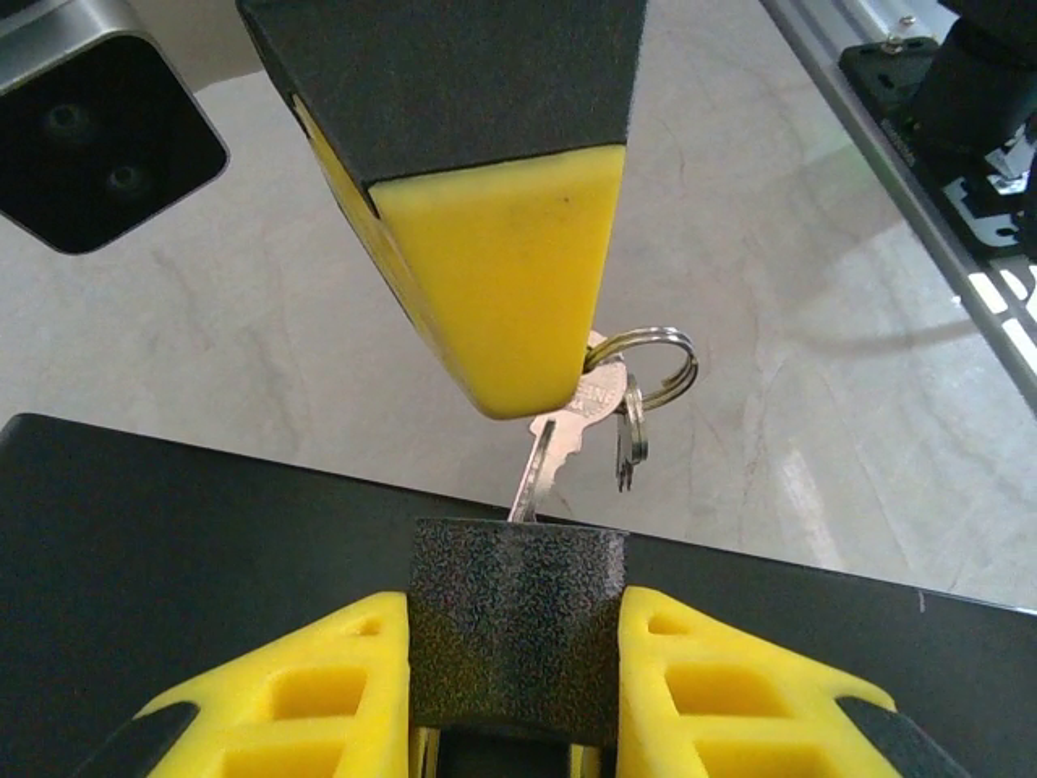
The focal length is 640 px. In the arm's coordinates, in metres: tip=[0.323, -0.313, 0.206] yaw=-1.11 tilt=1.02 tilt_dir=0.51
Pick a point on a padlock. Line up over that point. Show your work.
Padlock: at (516, 608)
Where the gripper would land: (514, 631)
Error right in the picture: about 0.000 m
Error up in the picture: about 0.001 m
Picture right, in the arm's axes = (cos(yaw), sin(yaw)) = (cos(-1.11), sin(-1.11)) = (0.445, -0.896)
Picture up, in the arm's axes = (-sin(yaw), cos(yaw)) = (0.896, 0.445)
Move = error right * picture right + error up * picture up = 0.000 * (0.445, -0.896) + 0.001 * (0.896, 0.445) = (0.001, 0.000) m
New position = tip + move = (0.323, -0.313) + (0.001, 0.000) = (0.324, -0.313) m
Length of the move = sqrt(0.001^2 + 0.000^2) = 0.001 m
Lined up already (within 0.02 m)? 0.001 < 0.02, so yes
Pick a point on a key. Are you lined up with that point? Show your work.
Key: at (550, 456)
Where the gripper would land: (514, 631)
Error right in the picture: about 0.006 m
Error up in the picture: about 0.025 m
Picture right, in the arm's axes = (cos(yaw), sin(yaw)) = (cos(-1.11), sin(-1.11)) = (0.445, -0.896)
Picture up, in the arm's axes = (-sin(yaw), cos(yaw)) = (0.896, 0.445)
Move = error right * picture right + error up * picture up = 0.006 * (0.445, -0.896) + 0.025 * (0.896, 0.445) = (0.025, 0.006) m
New position = tip + move = (0.323, -0.313) + (0.025, 0.006) = (0.348, -0.307) m
Length of the move = sqrt(0.025^2 + 0.006^2) = 0.026 m
Lined up (within 0.02 m)? 0.026 >= 0.02, so no
